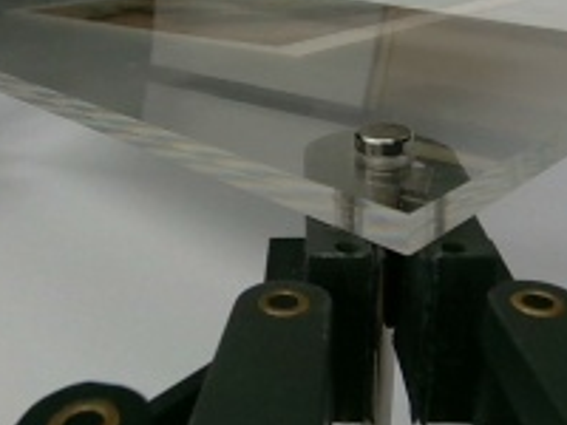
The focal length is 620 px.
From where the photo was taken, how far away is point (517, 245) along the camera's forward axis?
0.183 metres

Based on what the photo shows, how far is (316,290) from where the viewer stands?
0.245 feet

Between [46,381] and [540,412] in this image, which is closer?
[540,412]

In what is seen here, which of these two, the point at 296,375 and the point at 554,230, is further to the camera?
the point at 554,230

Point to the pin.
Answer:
(378, 406)

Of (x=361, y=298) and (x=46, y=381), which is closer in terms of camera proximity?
(x=361, y=298)

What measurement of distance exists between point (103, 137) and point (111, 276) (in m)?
0.107

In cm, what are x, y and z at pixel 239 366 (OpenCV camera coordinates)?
(-0.4, 1.5, 6.2)

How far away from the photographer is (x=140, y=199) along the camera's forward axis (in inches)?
10.38

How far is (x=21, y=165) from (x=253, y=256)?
6.55 inches

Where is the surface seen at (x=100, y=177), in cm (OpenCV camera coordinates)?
(-8.3, -1.7, 28.7)

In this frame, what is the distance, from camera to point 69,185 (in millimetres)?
290

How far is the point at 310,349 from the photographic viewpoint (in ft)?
0.211

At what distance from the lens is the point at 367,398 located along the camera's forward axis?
83 millimetres

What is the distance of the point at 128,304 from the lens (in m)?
0.219

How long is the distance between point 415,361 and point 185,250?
159 mm

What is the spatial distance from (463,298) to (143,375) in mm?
139

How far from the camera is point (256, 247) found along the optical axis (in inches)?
8.59
